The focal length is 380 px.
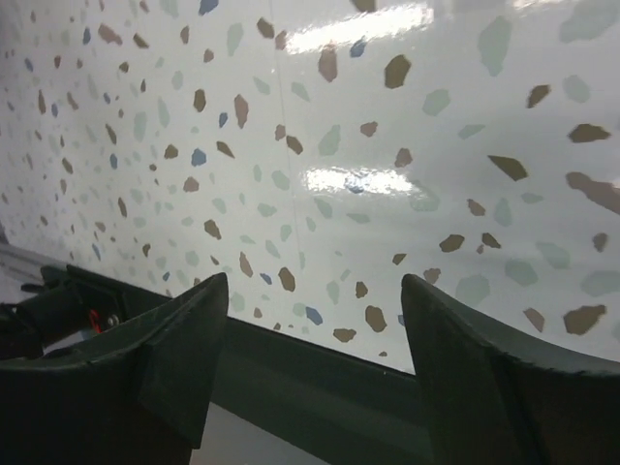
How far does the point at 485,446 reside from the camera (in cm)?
7.7

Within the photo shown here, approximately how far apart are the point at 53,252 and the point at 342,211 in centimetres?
46.9

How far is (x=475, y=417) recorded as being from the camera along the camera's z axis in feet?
0.268

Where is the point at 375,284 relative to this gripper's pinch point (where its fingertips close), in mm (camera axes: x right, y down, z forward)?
(37, 10, 84)

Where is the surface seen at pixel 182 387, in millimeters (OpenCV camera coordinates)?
(-36, 40, 101)

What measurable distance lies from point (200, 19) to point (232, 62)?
0.119 ft

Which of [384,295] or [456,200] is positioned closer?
[456,200]

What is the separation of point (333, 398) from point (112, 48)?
1.052ft

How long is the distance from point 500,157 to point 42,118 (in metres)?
0.450

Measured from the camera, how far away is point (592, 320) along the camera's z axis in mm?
173

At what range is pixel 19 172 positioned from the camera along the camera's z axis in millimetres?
483

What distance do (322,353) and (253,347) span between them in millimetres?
73

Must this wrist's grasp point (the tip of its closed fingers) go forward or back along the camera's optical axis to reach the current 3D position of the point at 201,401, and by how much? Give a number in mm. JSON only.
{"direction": "back", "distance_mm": 33}

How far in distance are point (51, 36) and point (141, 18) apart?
0.443ft

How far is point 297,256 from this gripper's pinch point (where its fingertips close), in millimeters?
113

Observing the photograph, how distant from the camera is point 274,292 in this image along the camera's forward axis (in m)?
0.287

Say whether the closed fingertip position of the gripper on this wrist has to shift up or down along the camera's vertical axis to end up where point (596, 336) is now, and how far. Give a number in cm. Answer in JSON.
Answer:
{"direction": "down", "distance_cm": 2.8}

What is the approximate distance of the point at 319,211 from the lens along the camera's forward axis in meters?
0.239

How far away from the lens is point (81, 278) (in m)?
0.469

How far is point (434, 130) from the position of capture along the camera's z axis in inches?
7.23

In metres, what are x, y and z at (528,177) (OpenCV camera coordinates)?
(0.094, -0.027, 0.168)

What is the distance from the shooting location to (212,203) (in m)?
0.293

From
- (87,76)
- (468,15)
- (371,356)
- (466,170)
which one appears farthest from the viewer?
(87,76)

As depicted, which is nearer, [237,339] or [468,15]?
[468,15]

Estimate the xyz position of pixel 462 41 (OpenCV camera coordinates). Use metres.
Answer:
(0.063, -0.086, 0.164)

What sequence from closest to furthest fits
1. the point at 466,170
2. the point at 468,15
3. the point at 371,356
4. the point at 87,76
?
1. the point at 468,15
2. the point at 466,170
3. the point at 371,356
4. the point at 87,76

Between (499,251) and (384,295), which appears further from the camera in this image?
(384,295)
